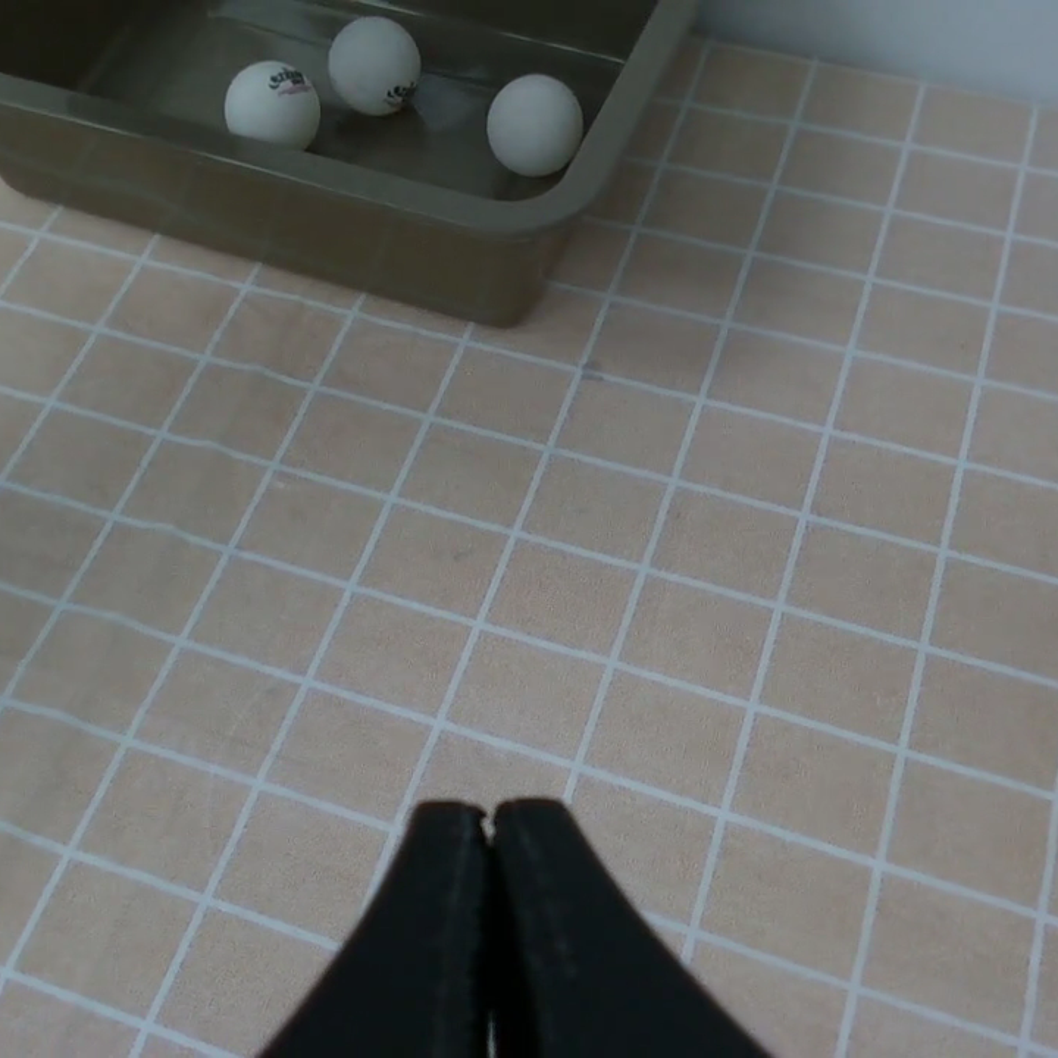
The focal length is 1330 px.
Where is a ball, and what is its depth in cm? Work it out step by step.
Location: (537, 119)
Edge pixels: (535, 74), (535, 177)
Span in pixels = 177 − 74 = 103 px
True span ≈ 4.0 cm
Depth = focal length × true span ÷ span in pixels = 1330 × 4.0 ÷ 103 = 51.7 cm
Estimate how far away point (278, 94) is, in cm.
54.8
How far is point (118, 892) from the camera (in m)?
0.415
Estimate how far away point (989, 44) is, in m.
0.568
